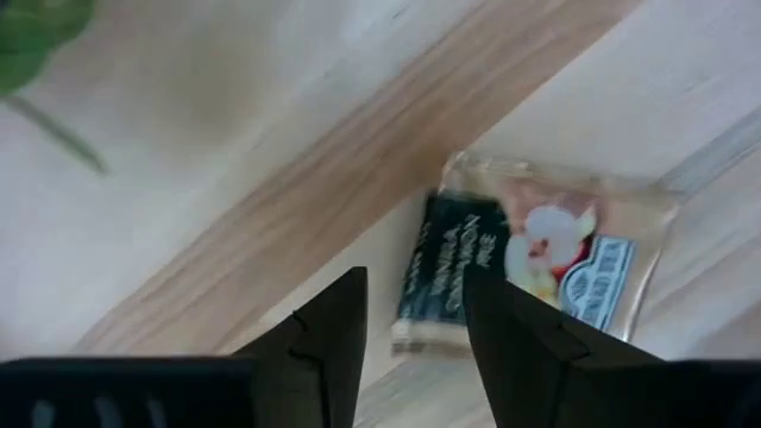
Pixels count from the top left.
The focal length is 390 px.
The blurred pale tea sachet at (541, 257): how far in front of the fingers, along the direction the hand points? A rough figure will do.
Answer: About 10 mm, forward only.
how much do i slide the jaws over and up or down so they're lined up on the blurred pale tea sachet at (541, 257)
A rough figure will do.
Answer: Roughly 38 mm to the right and 4 mm up.
